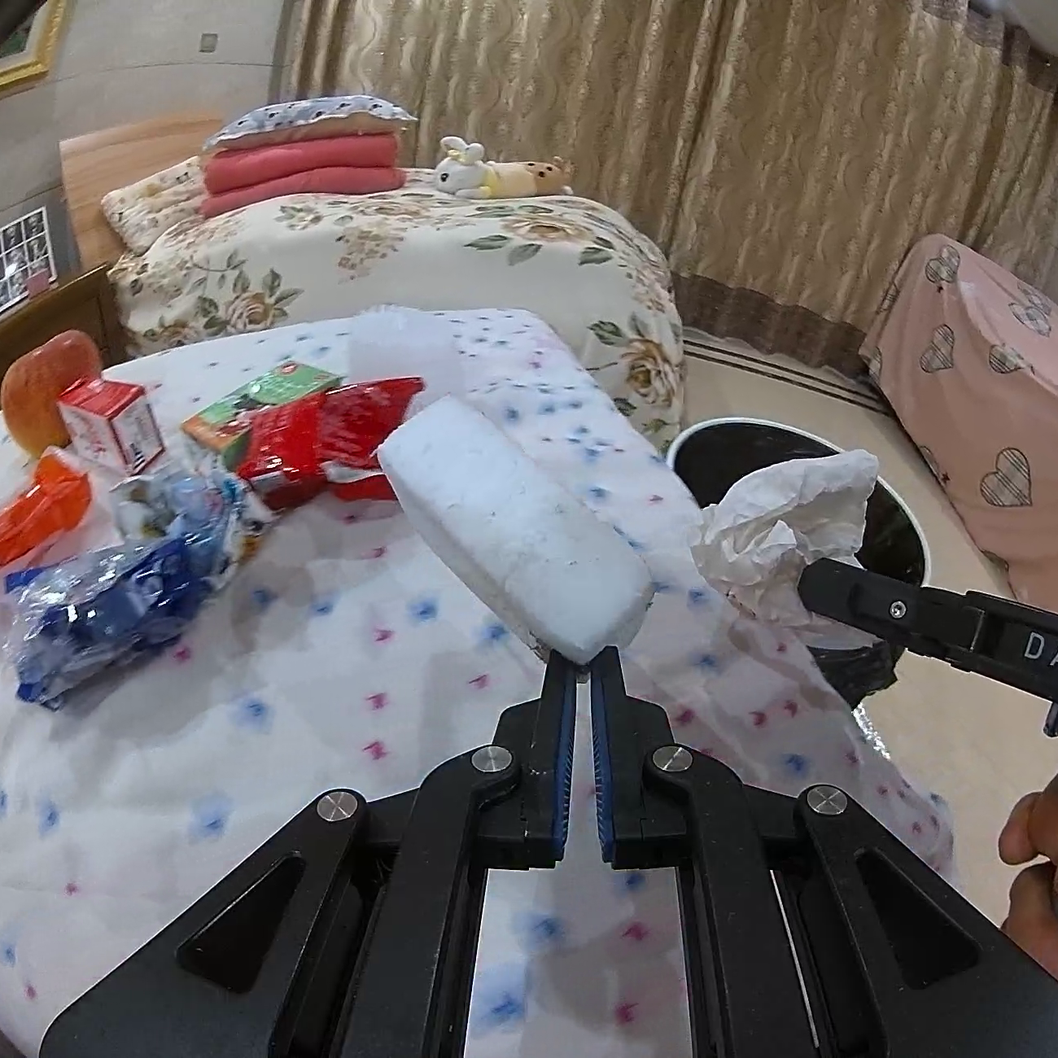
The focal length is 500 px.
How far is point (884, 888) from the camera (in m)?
0.045
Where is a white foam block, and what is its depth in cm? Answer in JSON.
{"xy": [511, 541], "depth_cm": 11.1}
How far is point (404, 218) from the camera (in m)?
0.834
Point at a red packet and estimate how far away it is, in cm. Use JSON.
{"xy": [306, 435], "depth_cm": 17.9}
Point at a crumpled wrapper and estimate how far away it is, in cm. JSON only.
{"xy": [788, 521], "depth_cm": 15.1}
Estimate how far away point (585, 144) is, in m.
1.478
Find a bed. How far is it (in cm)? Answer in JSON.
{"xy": [194, 773], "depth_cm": 11.2}
